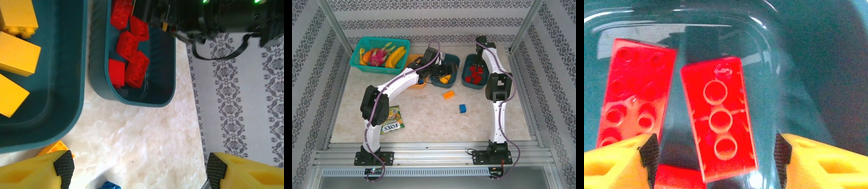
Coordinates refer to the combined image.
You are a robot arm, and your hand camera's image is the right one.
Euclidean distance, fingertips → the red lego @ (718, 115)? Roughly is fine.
2 centimeters
